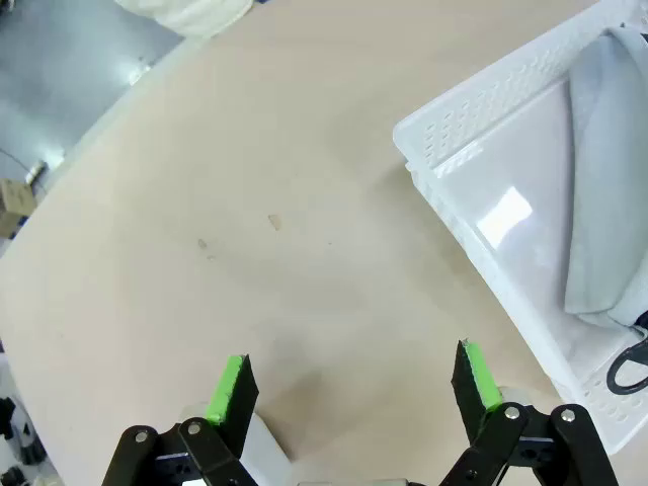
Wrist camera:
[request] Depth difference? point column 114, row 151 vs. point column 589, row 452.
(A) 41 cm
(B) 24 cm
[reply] B
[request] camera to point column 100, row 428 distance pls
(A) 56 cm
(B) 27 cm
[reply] B
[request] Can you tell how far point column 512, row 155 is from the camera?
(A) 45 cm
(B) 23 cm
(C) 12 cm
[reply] B
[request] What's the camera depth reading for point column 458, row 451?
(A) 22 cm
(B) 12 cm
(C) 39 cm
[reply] A
